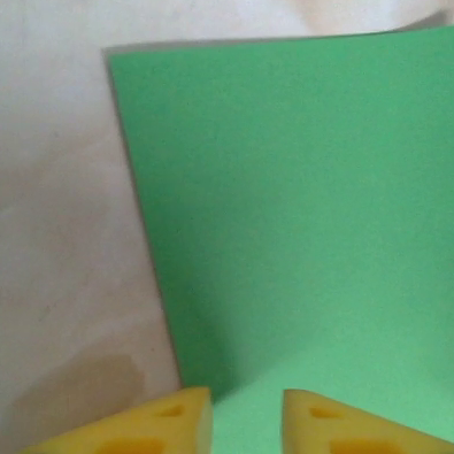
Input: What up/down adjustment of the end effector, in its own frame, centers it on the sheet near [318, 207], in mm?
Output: up 33
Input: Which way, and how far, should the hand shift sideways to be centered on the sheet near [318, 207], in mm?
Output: right 17
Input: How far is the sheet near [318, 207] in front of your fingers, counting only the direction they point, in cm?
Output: 3.2
